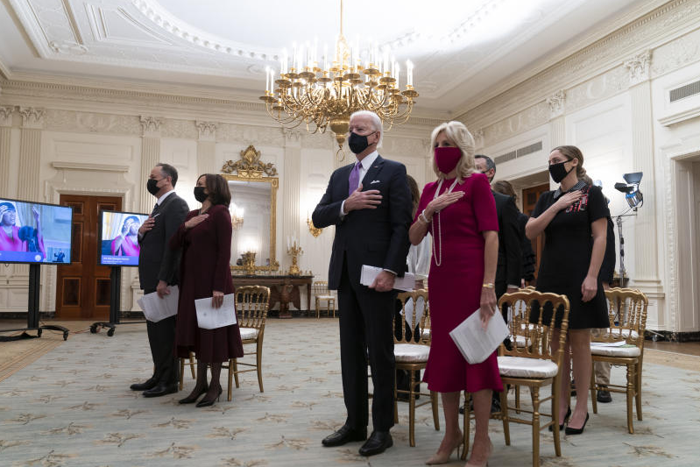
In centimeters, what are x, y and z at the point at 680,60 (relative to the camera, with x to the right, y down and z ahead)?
(417, -218, 689)

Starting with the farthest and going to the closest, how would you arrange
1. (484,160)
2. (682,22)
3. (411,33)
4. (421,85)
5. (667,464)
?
(421,85), (411,33), (682,22), (484,160), (667,464)

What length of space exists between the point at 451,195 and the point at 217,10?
263 inches

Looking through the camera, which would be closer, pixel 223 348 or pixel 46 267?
pixel 223 348

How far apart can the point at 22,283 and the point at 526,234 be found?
9.44 meters

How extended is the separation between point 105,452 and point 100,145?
348 inches

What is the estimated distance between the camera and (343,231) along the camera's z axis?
2684 mm

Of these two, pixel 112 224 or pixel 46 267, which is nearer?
pixel 112 224

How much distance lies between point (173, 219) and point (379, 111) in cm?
350

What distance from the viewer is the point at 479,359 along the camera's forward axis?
7.28 feet

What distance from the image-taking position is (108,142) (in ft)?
33.4

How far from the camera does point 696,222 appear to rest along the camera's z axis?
701 centimetres

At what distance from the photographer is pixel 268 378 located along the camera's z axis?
434cm

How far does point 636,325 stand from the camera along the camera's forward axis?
11.3 ft

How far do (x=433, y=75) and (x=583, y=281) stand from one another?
7781 mm

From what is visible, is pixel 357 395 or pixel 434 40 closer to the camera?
pixel 357 395

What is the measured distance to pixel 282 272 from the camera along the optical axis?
10718 millimetres

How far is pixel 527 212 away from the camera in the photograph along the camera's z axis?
407 inches

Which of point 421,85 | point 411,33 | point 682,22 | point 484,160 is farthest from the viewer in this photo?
point 421,85

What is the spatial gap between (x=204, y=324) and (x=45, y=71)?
8544mm

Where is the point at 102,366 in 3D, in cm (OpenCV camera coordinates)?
(-226, 122, 489)

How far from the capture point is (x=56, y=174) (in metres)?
9.91

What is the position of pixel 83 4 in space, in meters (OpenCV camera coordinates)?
(-3.69, -3.17, 7.43)
